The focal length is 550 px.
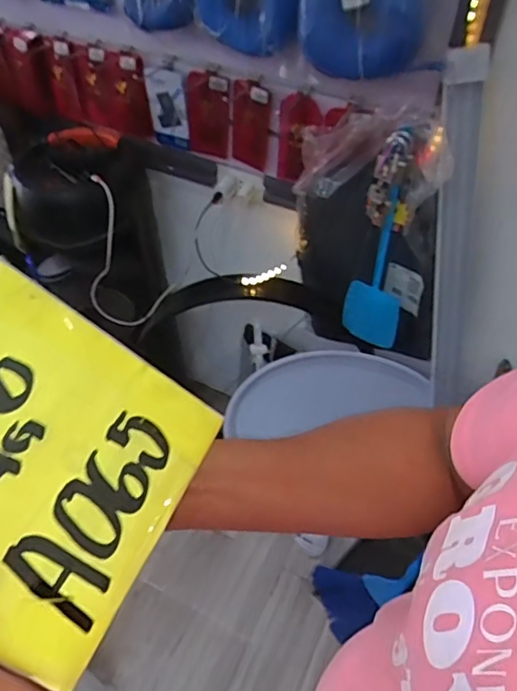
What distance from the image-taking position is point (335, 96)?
0.932 metres

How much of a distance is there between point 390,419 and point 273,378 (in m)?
0.854

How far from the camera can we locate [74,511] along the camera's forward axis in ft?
0.553

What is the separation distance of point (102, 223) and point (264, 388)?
0.526 metres

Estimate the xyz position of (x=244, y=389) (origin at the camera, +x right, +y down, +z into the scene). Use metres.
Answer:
(-0.033, 0.105, 1.315)

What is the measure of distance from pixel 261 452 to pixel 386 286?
78.6 centimetres

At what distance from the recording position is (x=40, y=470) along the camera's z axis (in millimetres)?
167

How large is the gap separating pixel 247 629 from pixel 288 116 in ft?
3.876

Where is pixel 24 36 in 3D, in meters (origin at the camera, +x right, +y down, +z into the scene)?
(-0.451, -0.595, 1.080)

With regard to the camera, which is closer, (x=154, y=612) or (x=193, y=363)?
(x=154, y=612)

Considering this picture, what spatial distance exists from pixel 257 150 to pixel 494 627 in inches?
39.59

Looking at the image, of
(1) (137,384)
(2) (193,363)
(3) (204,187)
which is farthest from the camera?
(2) (193,363)

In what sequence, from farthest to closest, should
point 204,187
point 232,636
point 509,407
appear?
point 232,636 > point 204,187 > point 509,407

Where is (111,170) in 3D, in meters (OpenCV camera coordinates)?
(-0.309, -0.366, 1.167)

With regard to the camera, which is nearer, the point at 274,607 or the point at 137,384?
the point at 137,384

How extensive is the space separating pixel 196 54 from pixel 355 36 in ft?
1.062

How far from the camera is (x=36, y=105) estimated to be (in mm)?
1199

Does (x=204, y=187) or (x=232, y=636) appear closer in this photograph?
(x=204, y=187)

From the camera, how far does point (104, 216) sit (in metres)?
1.046

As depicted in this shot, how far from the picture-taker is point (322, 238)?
1208 millimetres

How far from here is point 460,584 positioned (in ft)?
0.794

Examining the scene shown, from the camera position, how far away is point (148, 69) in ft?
3.420

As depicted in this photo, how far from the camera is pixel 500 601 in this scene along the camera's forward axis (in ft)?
0.723
